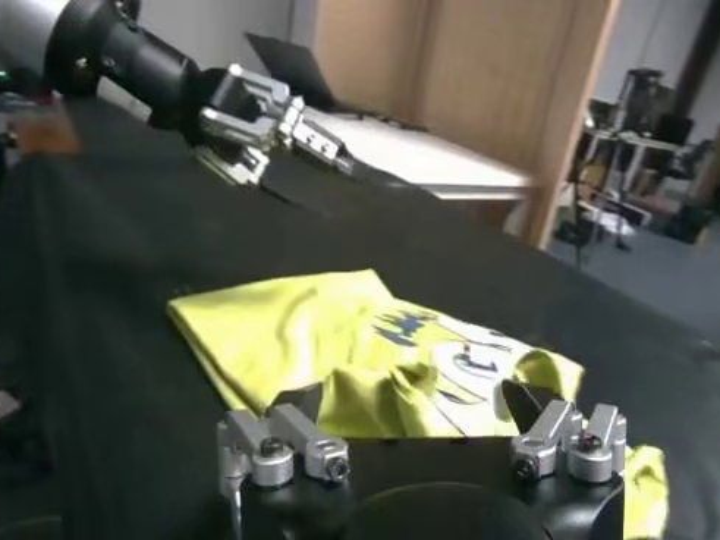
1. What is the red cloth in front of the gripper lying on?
The cloth is yellow, not red; it's lying on a black surface.
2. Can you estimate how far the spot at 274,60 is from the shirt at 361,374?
approximately 1.649 m
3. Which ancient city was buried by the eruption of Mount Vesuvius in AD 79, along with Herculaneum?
Pompeii was buried by the eruption along with Herculaneum.
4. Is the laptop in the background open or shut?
The laptop is open, with its screen raised.
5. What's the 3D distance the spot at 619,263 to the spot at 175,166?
approximately 3.443 m
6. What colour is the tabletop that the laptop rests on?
White.
